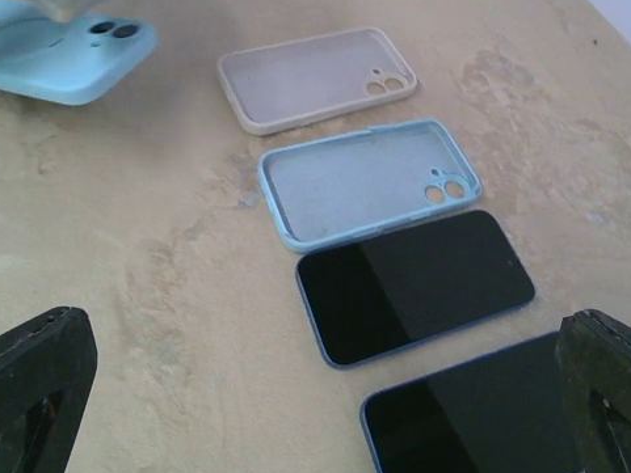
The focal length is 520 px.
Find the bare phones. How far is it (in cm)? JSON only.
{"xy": [412, 282], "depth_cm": 31.8}
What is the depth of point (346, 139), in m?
0.375
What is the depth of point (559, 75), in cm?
47.4
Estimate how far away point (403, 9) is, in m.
0.483
